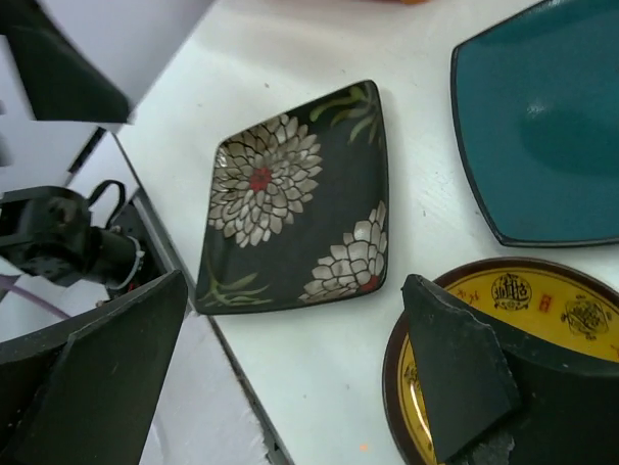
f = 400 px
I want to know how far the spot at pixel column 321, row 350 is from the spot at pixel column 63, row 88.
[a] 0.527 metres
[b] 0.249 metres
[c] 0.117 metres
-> [b]
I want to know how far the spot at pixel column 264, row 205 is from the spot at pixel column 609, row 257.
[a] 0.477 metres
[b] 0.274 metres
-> [b]
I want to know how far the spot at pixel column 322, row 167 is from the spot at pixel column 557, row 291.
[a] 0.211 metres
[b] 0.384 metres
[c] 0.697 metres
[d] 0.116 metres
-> [a]
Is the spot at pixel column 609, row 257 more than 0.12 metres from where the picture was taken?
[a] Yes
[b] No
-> [a]
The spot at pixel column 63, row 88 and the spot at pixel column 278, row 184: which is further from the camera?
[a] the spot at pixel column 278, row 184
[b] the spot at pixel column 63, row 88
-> [a]
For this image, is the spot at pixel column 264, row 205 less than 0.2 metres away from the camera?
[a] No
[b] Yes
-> [a]
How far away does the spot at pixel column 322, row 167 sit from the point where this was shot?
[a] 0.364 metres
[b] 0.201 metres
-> [a]
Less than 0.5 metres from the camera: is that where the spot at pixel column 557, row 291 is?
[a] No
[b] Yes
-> [b]
